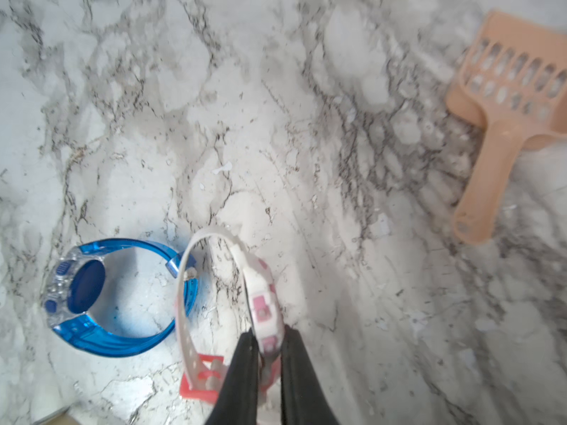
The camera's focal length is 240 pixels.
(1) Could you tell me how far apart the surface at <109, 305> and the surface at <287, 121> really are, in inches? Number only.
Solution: 7.1
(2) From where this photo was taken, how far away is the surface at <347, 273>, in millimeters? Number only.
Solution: 165
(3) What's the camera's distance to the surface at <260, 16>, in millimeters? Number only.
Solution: 231
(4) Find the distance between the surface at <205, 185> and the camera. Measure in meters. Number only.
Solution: 0.176
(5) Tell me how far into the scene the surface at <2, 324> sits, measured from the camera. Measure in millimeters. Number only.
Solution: 138
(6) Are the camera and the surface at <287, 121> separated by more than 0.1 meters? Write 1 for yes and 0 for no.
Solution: 1
